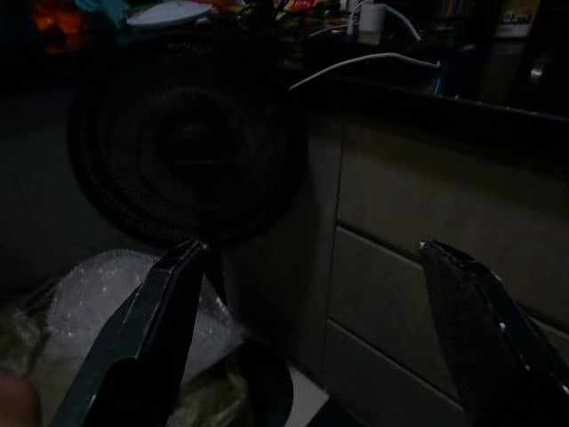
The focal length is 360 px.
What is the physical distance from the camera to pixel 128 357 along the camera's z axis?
2.60 inches

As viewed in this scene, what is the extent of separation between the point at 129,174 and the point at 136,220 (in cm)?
7.5

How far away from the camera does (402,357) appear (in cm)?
63.6

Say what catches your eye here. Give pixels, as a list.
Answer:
- crumpled plastic bag (108, 294)

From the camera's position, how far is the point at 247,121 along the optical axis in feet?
1.795

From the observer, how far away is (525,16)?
2.098ft

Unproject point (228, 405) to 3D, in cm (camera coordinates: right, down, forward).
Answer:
(-11.2, 36.3, 68.1)

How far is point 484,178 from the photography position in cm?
42.0

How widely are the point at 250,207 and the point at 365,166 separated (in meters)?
0.195

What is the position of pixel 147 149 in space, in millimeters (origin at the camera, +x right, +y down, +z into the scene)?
(-214, -97, 551)

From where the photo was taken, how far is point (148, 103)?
523 mm

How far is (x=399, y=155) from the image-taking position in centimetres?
48.6

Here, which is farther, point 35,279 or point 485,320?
point 35,279

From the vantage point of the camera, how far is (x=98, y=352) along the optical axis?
6.7 centimetres

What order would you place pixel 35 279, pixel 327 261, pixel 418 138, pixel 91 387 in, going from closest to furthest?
pixel 91 387 < pixel 418 138 < pixel 327 261 < pixel 35 279

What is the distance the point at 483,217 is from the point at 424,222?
0.080 metres

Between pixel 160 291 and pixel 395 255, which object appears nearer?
pixel 160 291

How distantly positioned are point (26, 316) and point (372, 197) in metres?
0.829
